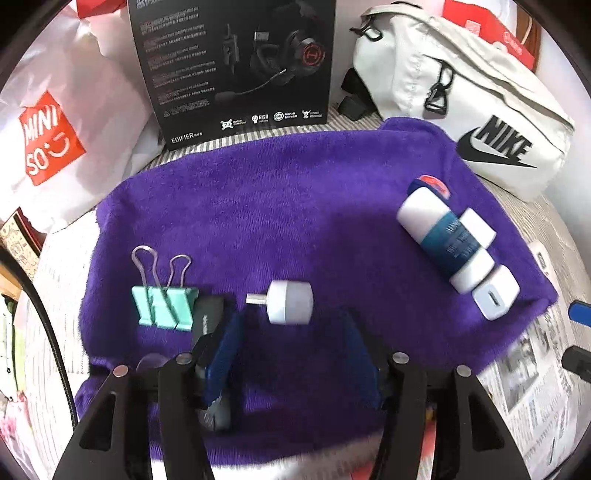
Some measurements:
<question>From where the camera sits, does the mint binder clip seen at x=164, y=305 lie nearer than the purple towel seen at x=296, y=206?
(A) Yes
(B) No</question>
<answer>A</answer>
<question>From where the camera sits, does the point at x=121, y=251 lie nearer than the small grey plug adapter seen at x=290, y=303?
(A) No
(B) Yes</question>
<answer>A</answer>
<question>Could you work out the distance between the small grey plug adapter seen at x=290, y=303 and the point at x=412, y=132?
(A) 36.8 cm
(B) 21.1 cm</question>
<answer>B</answer>
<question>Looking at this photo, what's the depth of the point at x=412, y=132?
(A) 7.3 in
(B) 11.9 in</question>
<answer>A</answer>
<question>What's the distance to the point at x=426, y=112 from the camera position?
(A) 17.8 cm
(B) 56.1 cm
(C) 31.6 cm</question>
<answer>A</answer>
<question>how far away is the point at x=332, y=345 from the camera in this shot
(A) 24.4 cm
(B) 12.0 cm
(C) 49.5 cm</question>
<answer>B</answer>
